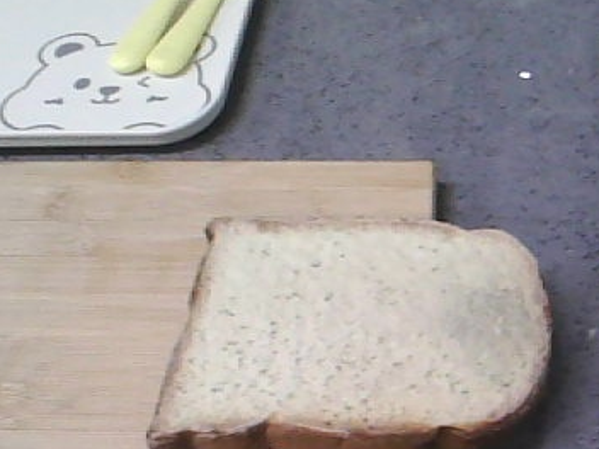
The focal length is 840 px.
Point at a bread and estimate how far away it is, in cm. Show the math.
Location: (361, 344)
Edge pixels: (179, 342), (548, 342)
Apparent size = 548 - 179 = 369 px
Real size: about 13.6 cm
Distance = focal length * real size / apparent size = 840 * 13.6 / 369 = 31.0 cm
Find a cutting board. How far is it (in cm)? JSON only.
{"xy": [24, 286], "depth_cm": 35.9}
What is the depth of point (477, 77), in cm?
46.2
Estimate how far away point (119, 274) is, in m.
0.360
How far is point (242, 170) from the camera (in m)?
0.396
